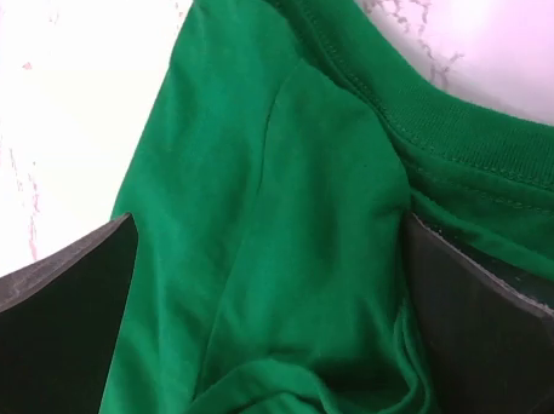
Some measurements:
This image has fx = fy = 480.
Prompt: How far across, left or right, is the green cloth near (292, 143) from the jaws, in millimetres?
Response: right 9 mm

Prompt: how far forward along the tool axis is the green cloth relative to the finger tips
A: 14 mm
B: 26 mm
Response: B: 26 mm

